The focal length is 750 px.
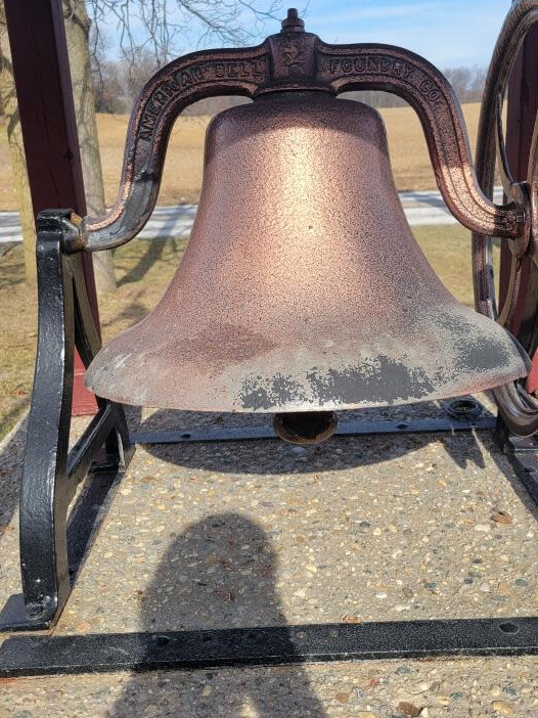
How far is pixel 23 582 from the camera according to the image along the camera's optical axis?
2.01 meters

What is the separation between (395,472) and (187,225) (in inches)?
391

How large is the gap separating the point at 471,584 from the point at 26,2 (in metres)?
2.47

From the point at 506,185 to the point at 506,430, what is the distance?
3.29 feet

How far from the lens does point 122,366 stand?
147 cm

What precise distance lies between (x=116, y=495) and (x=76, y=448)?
1.33 feet

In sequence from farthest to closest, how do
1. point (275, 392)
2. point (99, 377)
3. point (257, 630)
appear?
point (257, 630), point (99, 377), point (275, 392)

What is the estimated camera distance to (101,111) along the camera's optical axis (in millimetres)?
10968

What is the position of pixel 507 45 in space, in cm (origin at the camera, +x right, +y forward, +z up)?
(68, 205, 89)

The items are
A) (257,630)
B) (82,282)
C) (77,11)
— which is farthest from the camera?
(77,11)

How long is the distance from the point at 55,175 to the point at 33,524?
145 cm

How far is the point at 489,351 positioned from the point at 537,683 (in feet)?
2.76

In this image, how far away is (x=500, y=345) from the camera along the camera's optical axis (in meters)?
1.49

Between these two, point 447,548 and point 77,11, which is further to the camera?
point 77,11

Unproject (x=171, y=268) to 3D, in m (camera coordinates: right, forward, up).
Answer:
(-1.10, 8.43, 1.02)

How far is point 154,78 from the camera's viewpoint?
183cm

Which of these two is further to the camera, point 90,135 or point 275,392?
point 90,135

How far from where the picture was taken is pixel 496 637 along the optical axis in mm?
1834

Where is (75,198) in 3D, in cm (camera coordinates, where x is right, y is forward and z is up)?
(-75, 292, 62)

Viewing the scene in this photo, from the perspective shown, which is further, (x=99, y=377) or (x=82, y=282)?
(x=82, y=282)

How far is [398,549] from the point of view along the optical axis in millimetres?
2302

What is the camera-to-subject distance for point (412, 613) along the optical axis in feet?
6.60

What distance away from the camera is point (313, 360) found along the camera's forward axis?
1.30 m
